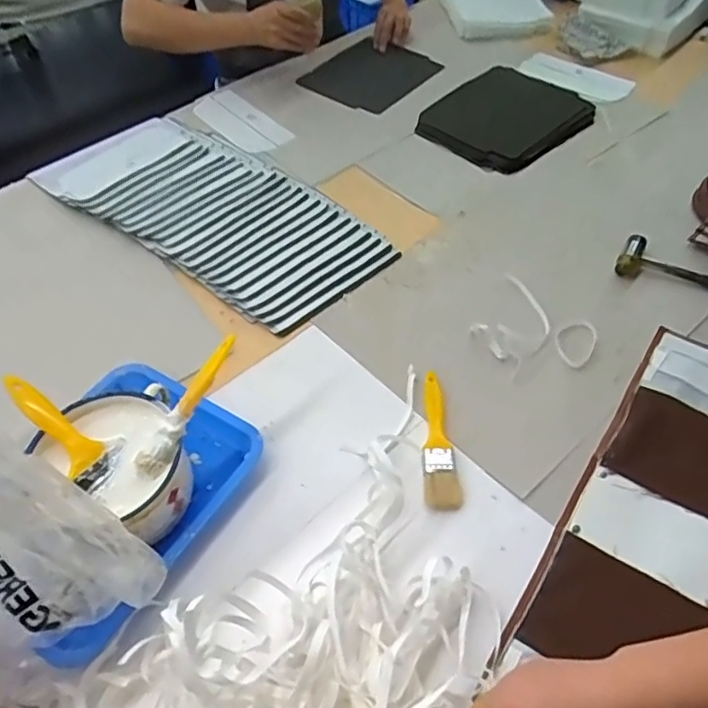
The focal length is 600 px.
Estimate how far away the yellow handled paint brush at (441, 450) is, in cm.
67.8
